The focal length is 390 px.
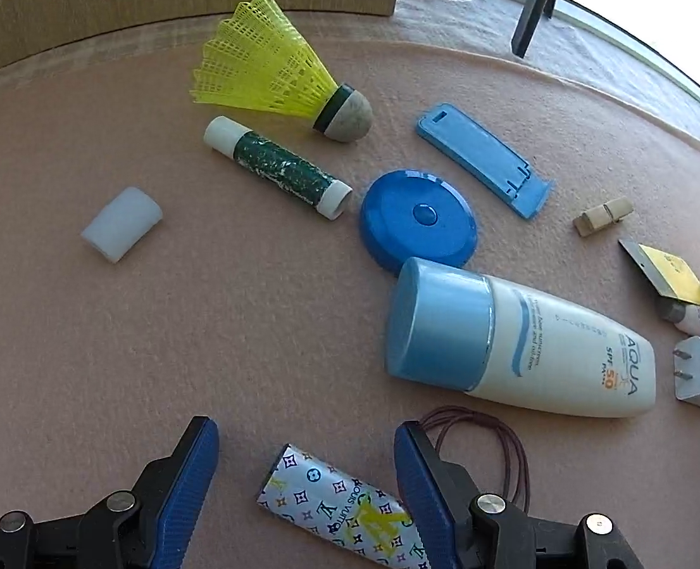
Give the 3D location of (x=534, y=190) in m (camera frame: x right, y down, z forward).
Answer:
(0.101, -0.052, 0.192)

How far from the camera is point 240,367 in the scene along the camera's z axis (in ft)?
0.42

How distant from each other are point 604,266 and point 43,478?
0.28 m

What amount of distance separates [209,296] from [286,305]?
29 mm

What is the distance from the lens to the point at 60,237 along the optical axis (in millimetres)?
134

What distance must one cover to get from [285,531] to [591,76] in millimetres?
451

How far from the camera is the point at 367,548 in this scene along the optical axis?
0.10 meters

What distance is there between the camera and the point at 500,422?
0.446 feet

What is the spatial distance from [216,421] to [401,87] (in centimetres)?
20.2

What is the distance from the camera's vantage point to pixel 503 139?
8.22 inches

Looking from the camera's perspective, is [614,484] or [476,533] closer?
[476,533]

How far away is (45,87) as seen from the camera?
0.561ft

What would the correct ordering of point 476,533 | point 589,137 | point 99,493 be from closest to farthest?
point 476,533, point 99,493, point 589,137

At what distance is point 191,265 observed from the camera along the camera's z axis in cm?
14.1

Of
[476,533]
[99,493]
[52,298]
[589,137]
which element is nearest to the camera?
[476,533]

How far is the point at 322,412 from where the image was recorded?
0.421 feet

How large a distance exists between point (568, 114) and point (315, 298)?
25.0cm

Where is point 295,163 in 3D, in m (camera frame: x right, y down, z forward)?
(-0.021, -0.049, 0.152)

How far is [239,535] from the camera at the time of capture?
0.10m

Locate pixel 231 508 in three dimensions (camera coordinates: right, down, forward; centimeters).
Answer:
(-3.8, 7.4, 10.9)

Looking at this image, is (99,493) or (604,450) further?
(604,450)

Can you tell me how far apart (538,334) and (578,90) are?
276 millimetres
